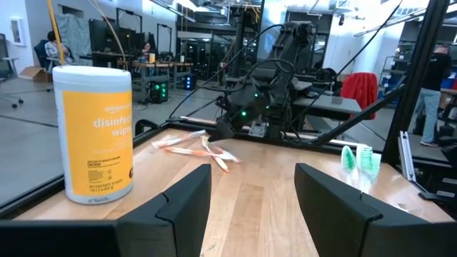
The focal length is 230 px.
how far to the white lid seen at column 103, row 78 from gripper tips in each direction -> 191 millimetres left, 14 millimetres up, 236 millimetres forward
